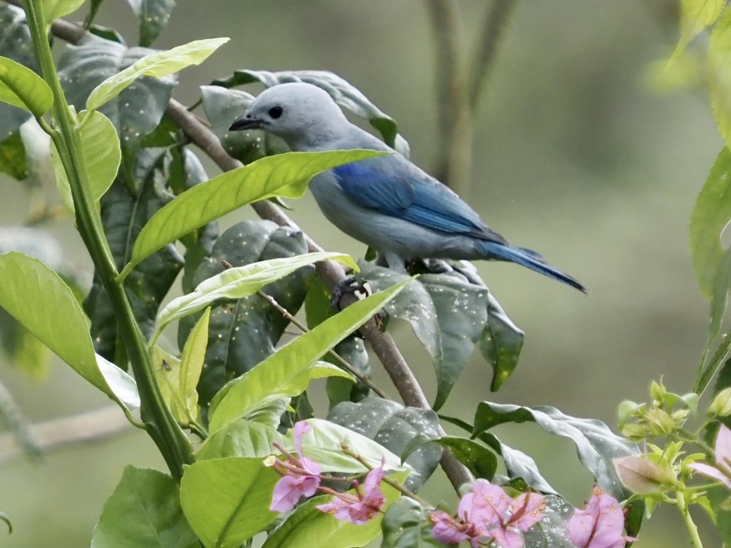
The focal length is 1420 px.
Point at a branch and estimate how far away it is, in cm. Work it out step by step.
Pixel: (324, 266)
Opposite edges: (13, 0), (470, 478)
Size in the image = sqrt((470 - 13)^2 + (478 - 0)^2) = 661 px
Actual size: about 25.2 cm
Distance = focal length * actual size / size in the image = 1420 * 25.2 / 661 = 54.1 cm
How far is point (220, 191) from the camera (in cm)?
40.0
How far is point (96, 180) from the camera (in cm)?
40.7
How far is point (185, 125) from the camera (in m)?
0.574
